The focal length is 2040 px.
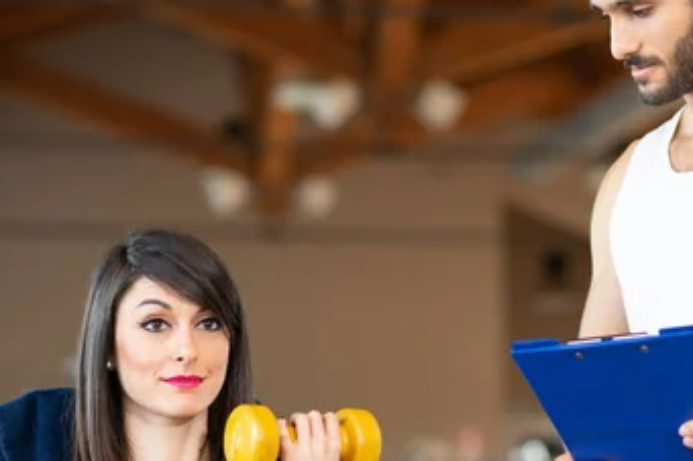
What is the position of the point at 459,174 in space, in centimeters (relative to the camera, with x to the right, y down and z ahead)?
(101, -50, 1812)

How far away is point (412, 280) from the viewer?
17.9 metres

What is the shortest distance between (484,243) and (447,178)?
0.68 metres

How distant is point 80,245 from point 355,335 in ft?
8.15

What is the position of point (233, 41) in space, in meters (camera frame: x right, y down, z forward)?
(-0.67, -1.12, 12.10)

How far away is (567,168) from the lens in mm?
18653

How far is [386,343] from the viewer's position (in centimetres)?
1776

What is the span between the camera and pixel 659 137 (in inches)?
79.5

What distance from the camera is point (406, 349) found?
1780cm

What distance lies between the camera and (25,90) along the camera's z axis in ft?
49.2

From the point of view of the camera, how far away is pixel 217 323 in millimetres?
2167

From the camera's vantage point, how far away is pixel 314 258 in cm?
1776

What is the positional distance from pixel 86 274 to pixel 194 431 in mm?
15536

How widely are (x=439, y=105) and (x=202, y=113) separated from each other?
636 cm

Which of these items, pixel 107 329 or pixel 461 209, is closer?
pixel 107 329

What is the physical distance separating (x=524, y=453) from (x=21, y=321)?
7.85 metres

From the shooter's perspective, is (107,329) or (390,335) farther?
(390,335)

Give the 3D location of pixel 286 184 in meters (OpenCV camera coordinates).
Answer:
(-0.47, -0.36, 16.13)

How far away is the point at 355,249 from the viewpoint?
58.5 ft

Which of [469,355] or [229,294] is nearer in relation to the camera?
[229,294]

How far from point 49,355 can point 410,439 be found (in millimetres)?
3222
